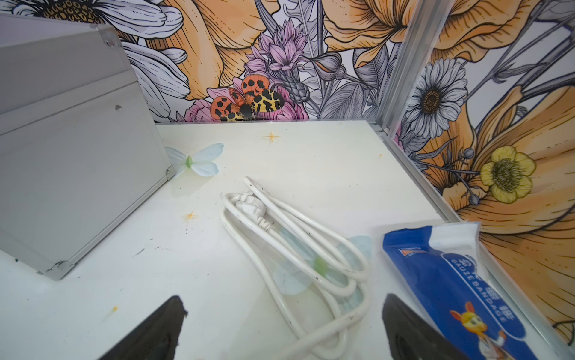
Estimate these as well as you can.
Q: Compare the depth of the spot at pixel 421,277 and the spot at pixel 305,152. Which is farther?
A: It would be the spot at pixel 305,152.
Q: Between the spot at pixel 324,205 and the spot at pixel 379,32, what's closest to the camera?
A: That would be the spot at pixel 324,205.
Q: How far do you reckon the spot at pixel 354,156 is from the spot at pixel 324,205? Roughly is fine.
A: ~5 inches
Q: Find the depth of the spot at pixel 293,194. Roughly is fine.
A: Depth: 11 inches.
